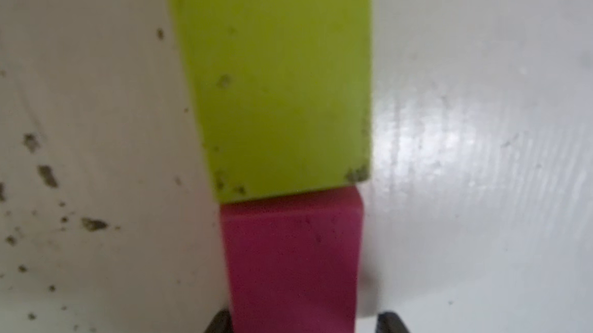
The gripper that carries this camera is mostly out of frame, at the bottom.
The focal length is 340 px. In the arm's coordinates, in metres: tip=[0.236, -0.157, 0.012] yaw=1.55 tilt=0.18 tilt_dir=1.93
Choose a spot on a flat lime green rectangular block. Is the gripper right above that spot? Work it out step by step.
Flat lime green rectangular block: at (265, 13)
Spot straight below the gripper: (309, 328)
Gap right in the image ≈ -0.008 m
Gap up in the image ≈ 0.079 m
Image right, in the arm's axes = (cos(yaw), sin(yaw)) = (cos(1.55), sin(1.55)) = (0.021, 1.000)
Image up, in the arm's axes = (-sin(yaw), cos(yaw)) = (-1.000, 0.021)
Move = gap right × image right + gap up × image up = -0.008 × (0.021, 1.000) + 0.079 × (-1.000, 0.021) = (-0.079, -0.006) m
Target = tip + move = (0.236, -0.157) + (-0.079, -0.006) = (0.157, -0.163) m
Length of the move = √((-0.079)² + (-0.006)²) = 0.079 m
Lined up (within 0.02 m)? 0.079 ≥ 0.02, so no
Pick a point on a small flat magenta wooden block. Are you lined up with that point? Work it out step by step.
Small flat magenta wooden block: at (292, 281)
Spot straight below the gripper: (309, 328)
Gap right in the image ≈ -0.005 m
Gap up in the image ≈ 0.029 m
Image right, in the arm's axes = (cos(yaw), sin(yaw)) = (cos(1.55), sin(1.55)) = (0.021, 1.000)
Image up, in the arm's axes = (-sin(yaw), cos(yaw)) = (-1.000, 0.021)
Move = gap right × image right + gap up × image up = -0.005 × (0.021, 1.000) + 0.029 × (-1.000, 0.021) = (-0.029, -0.004) m
Target = tip + move = (0.236, -0.157) + (-0.029, -0.004) = (0.207, -0.161) m
Length of the move = √((-0.029)² + (-0.004)²) = 0.029 m
Lined up (within 0.02 m)? 0.029 ≥ 0.02, so no
